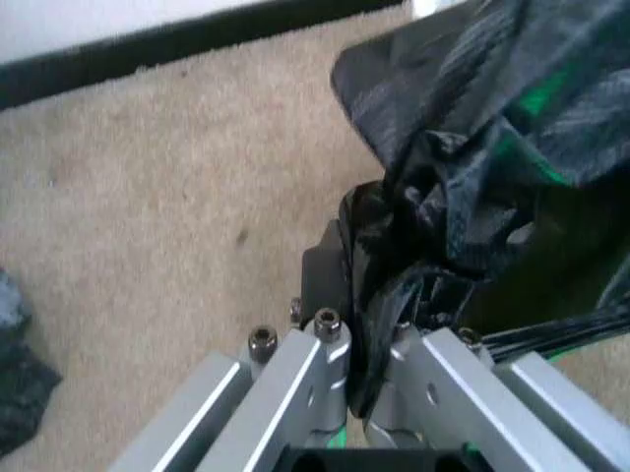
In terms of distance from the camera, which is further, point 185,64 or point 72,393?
point 185,64

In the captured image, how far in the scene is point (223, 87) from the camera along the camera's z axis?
1.781 feet

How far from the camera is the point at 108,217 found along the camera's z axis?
0.436 metres

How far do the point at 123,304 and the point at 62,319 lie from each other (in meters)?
0.071

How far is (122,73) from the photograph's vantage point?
0.537 metres

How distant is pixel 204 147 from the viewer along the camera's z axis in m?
0.491

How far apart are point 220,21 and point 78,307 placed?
1.322ft

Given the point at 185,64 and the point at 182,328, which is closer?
the point at 182,328

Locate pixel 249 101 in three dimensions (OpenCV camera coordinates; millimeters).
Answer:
(-111, -169, 533)

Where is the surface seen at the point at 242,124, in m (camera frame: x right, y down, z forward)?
(-0.118, -0.135, 0.513)

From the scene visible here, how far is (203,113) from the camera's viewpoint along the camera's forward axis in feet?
1.696

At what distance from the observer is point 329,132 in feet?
1.695

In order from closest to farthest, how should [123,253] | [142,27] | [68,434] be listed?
[68,434]
[123,253]
[142,27]

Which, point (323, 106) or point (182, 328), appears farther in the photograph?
point (323, 106)

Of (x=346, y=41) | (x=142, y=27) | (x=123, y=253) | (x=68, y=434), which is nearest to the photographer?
(x=68, y=434)

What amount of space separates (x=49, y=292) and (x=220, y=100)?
1.032 ft

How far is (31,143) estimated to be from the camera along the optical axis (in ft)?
1.570

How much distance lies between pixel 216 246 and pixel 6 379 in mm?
232

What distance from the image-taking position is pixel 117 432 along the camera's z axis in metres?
0.337

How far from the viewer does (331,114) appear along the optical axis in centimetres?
53.1

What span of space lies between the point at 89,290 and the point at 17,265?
0.334ft

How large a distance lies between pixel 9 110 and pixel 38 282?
10.31 inches

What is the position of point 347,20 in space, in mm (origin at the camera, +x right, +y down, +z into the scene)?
(63, -319, 625)
